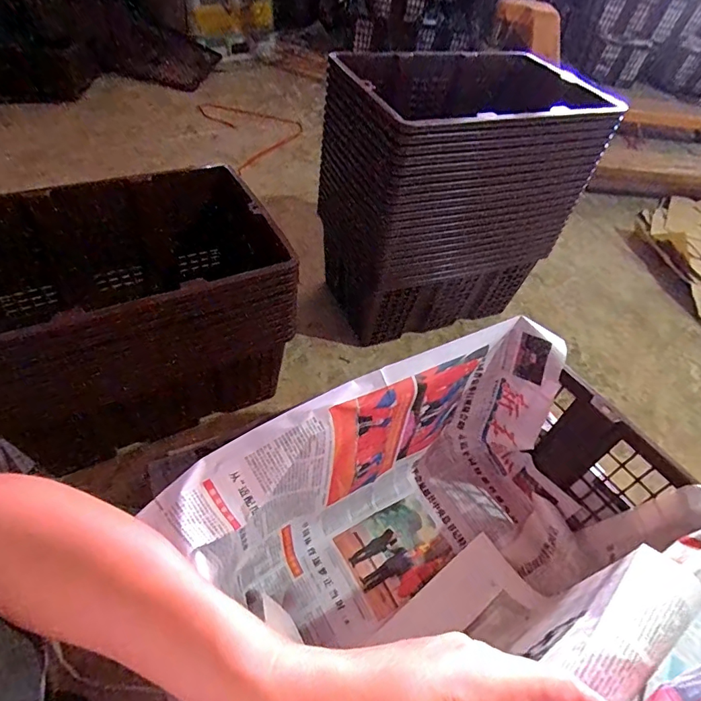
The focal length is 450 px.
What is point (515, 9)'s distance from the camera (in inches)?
56.73

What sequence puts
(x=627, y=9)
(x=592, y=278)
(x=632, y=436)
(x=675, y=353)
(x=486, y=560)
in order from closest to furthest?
(x=632, y=436) → (x=486, y=560) → (x=675, y=353) → (x=592, y=278) → (x=627, y=9)

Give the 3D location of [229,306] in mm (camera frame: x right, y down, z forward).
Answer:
(-173, -63, 651)

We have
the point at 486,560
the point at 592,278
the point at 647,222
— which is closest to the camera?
the point at 486,560

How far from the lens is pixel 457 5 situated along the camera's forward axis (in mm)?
2017

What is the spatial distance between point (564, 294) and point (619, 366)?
24.3cm

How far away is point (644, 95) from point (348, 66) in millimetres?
1993

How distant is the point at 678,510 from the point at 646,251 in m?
1.176

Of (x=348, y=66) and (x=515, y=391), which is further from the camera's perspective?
(x=348, y=66)

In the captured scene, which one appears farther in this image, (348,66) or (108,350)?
(348,66)

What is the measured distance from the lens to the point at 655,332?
1.160 meters

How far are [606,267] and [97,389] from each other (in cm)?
132.5

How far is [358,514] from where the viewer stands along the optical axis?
0.611 m

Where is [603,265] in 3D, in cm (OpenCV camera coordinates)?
(73.8, -24.8, 132.5)

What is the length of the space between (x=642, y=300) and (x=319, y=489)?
113.8 cm

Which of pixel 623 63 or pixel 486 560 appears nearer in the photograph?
pixel 486 560

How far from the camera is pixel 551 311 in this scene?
1.168 m

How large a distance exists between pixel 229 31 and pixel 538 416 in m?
2.010

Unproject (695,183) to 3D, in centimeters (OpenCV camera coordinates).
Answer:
(121.4, -58.7, 159.7)

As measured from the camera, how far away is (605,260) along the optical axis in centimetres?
134.1

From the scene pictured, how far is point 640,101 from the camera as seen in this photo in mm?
2076

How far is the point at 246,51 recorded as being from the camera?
2087 mm

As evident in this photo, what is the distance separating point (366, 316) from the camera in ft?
3.148
